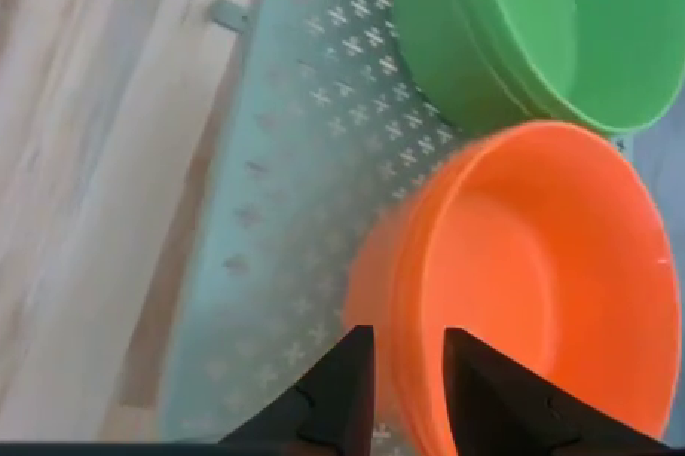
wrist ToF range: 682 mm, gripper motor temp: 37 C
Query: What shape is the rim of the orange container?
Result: Its rim is round, and it looks like an oval from this angle.
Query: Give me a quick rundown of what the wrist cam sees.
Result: An orange bowl and a green one sit on a pale blue-green surface with a pattern of small cross-shaped marks. Wood-look planks show on the left, and the dark gripper fingers are at the bottom. The image is a bit blurry.
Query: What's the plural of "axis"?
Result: axes
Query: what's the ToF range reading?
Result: 682 mm
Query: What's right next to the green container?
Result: the orange bowl
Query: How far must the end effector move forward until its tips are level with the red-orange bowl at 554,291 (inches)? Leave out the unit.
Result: 3.5
